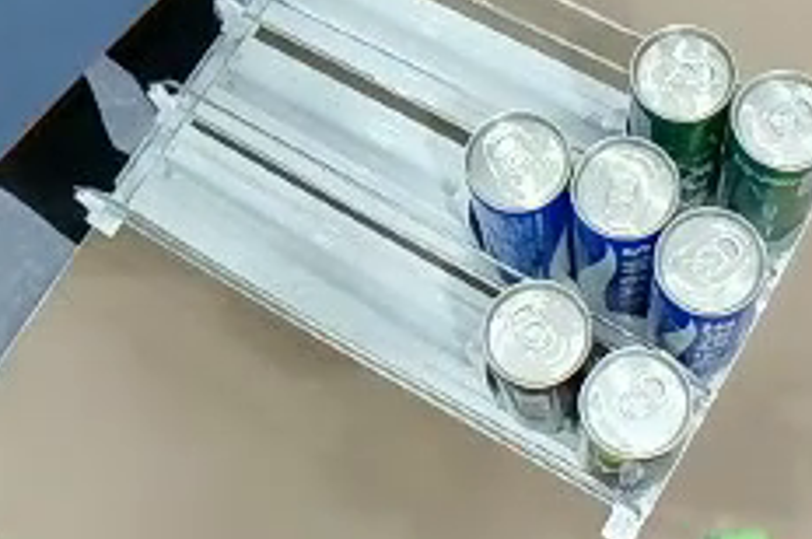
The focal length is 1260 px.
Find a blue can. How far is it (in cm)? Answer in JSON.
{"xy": [708, 288], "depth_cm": 55.1}
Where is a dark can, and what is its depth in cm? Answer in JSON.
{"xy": [785, 113], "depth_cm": 57.3}
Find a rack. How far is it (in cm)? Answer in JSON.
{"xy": [295, 173], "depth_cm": 75.6}
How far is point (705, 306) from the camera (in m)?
0.549
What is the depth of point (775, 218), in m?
0.619
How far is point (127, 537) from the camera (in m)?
0.699
